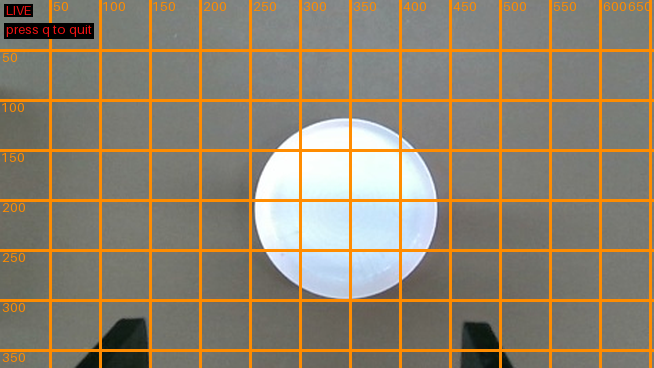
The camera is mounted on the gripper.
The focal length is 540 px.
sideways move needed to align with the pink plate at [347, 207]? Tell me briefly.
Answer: For the pink plate at [347, 207]: 1.6 cm to the right.
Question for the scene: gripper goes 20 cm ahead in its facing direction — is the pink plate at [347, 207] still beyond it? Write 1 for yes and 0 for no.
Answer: 1
